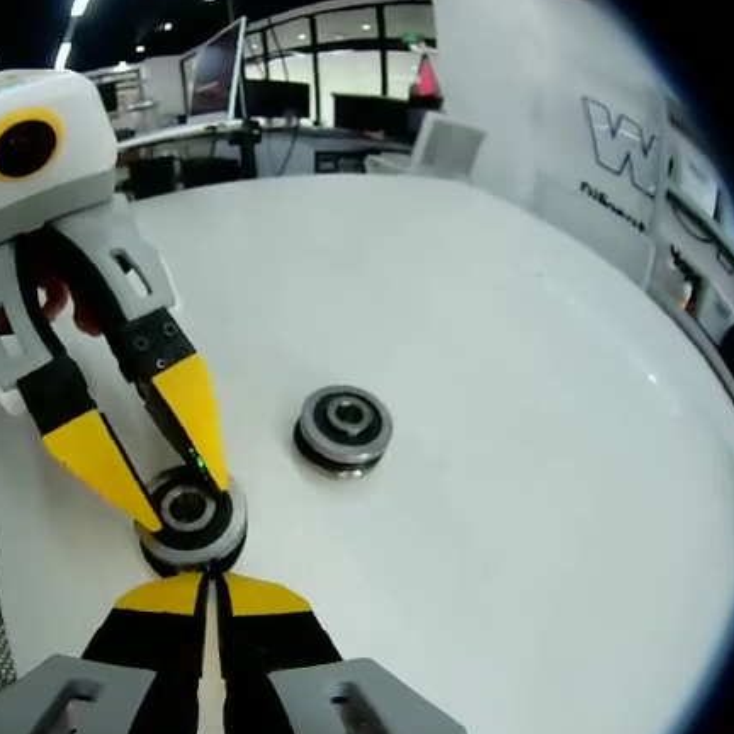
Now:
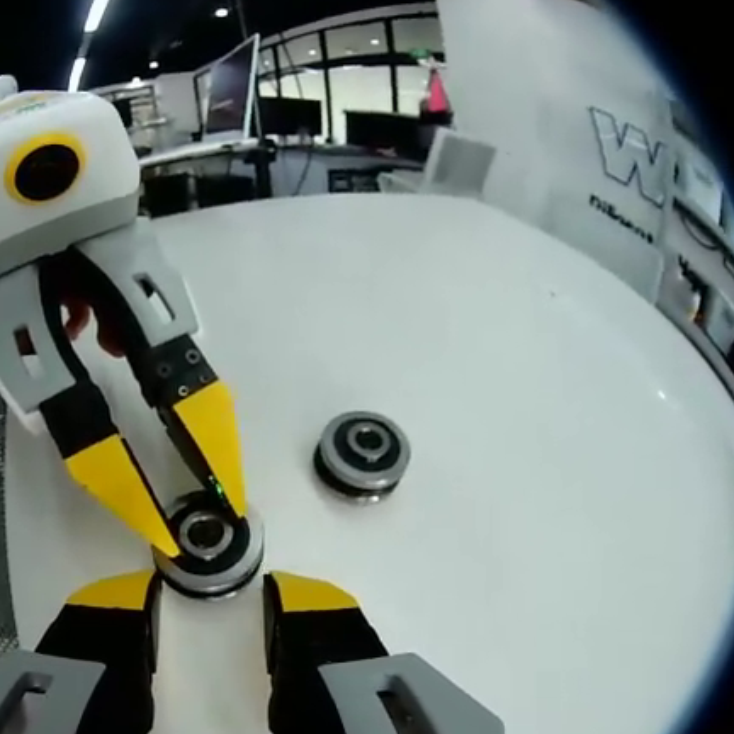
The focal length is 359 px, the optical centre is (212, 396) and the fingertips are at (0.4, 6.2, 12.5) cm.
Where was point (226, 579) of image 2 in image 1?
[209, 554]
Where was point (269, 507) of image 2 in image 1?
[250, 481]
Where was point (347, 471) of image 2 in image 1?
[327, 445]
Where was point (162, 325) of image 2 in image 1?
[139, 299]
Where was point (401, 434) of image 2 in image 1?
[383, 408]
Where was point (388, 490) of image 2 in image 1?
[370, 464]
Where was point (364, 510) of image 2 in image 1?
[345, 485]
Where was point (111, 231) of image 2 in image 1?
[88, 208]
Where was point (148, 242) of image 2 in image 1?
[125, 218]
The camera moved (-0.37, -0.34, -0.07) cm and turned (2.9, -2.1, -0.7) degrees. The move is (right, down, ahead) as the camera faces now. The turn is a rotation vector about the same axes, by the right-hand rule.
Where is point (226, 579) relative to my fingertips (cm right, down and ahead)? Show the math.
Same point in image 1: (209, 554)
Lens distortion: too large to triangulate
Depth ≈ 11.1 cm
Right of the camera ≈ 0.5 cm
Down from the camera ≈ 6.2 cm
From the fingertips = (right, down, depth) − fingertips = (0.5, 6.2, 11.1) − (0.4, 6.2, 12.5) = (0.1, 0.0, -1.4) cm
If I closed now, would that point be between the fingertips? yes
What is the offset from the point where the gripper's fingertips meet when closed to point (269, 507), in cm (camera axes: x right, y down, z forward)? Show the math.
Same point in image 1: (250, 481)
Lens distortion: small
Without the rotation = (250, 481) rotated by (-2.9, 2.1, 0.7) degrees = (263, 501)
Shift in x = 263 − 269 = -6 px, too small to triangulate
Depth ≈ 14.9 cm
Right of the camera ≈ 2.5 cm
Down from the camera ≈ 4.8 cm
From the fingertips = (right, down, depth) − fingertips = (2.5, 4.8, 14.9) − (0.4, 6.2, 12.5) = (2.1, -1.4, 2.4) cm
If I closed now, would that point be between the fingertips? no
